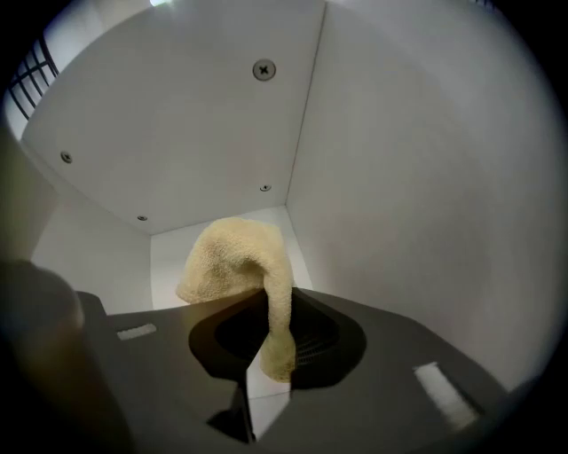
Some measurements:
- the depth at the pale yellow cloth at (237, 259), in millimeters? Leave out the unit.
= 85
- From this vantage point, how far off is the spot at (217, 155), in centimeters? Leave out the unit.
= 10.7
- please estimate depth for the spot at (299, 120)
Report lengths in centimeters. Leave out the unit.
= 9.6
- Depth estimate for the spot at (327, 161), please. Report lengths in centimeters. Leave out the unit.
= 8.7
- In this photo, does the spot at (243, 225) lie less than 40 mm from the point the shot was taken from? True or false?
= False
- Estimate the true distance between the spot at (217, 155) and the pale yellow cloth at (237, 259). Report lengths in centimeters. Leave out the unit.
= 9.3
